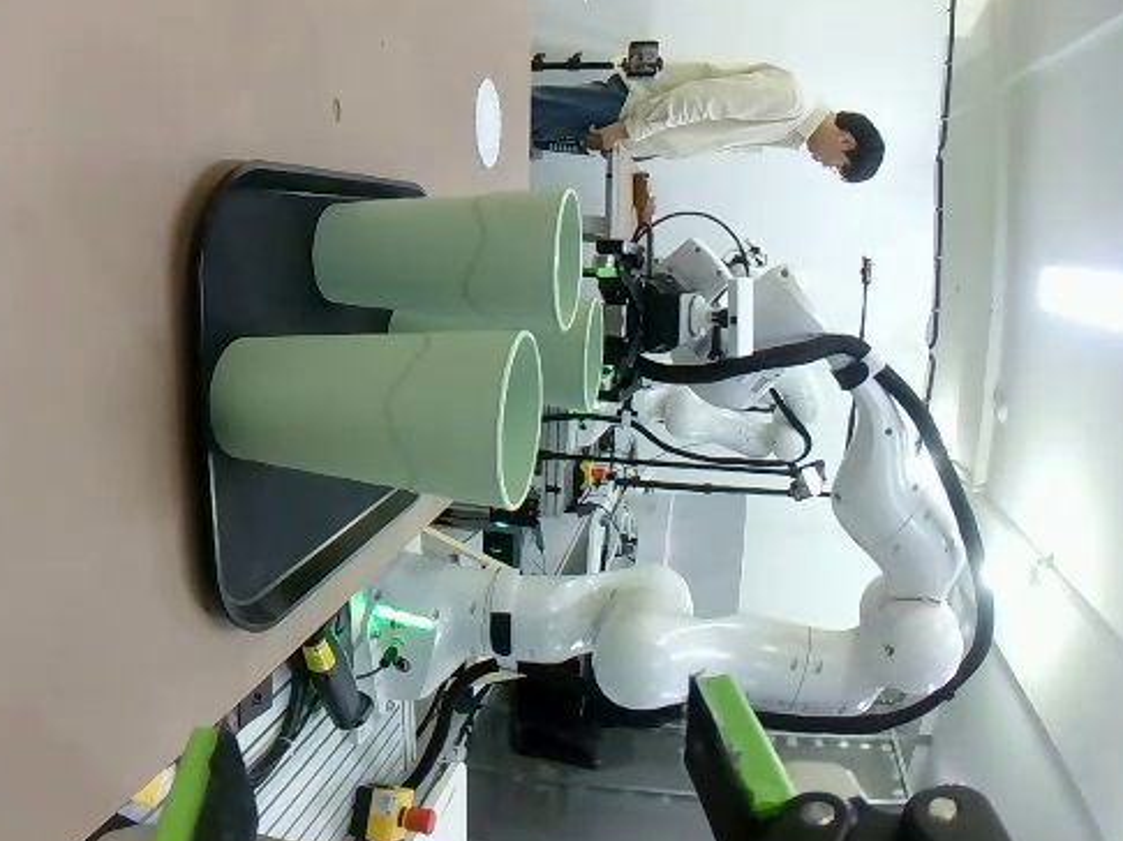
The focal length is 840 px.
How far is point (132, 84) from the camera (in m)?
0.318
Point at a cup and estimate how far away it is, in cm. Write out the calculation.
Location: (493, 257)
Edges: (447, 199), (447, 315)
Apparent span = 315 - 199 = 116 px
Real span ~ 6.5 cm
Depth = focal length * real span / apparent span = 840 * 6.5 / 116 = 47.1 cm
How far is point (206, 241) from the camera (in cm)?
37.0
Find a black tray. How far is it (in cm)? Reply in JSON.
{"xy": [283, 525], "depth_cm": 50.1}
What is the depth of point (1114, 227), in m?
2.727
